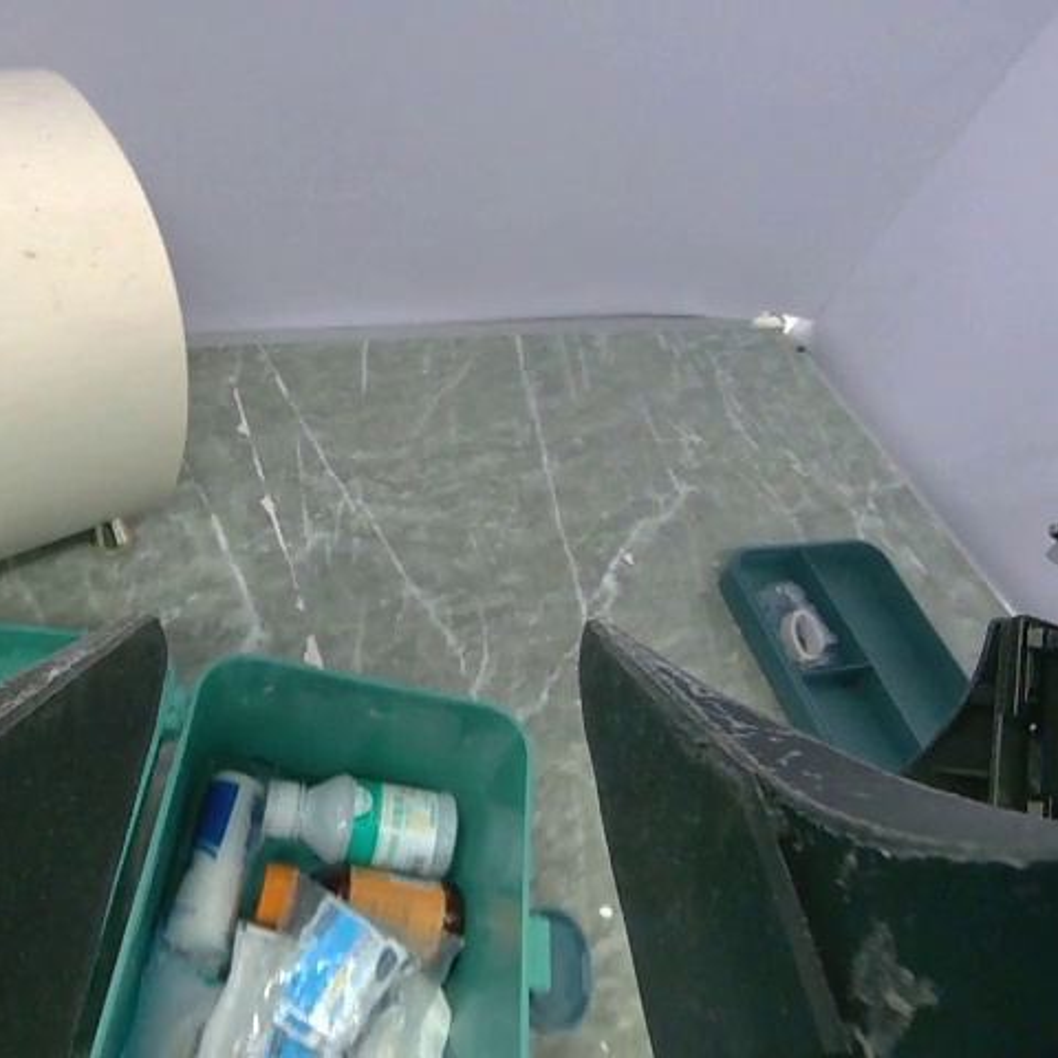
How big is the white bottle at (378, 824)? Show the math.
Actual size ≈ 9.8 cm
Edge pixels: (265, 808), (455, 836)
Apparent size = √((455 − 265)² + (836 − 808)²) = 192 px
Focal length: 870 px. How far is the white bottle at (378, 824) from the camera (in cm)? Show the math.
Distance = focal length × actual size / apparent size = 870 × 9.8 / 192 = 44.4 cm
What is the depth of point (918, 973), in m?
0.054
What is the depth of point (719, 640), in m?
0.631
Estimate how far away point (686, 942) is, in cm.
9.0
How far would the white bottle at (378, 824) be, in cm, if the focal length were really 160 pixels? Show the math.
Distance = focal length × actual size / apparent size = 160 × 9.8 / 192 = 8.2 cm
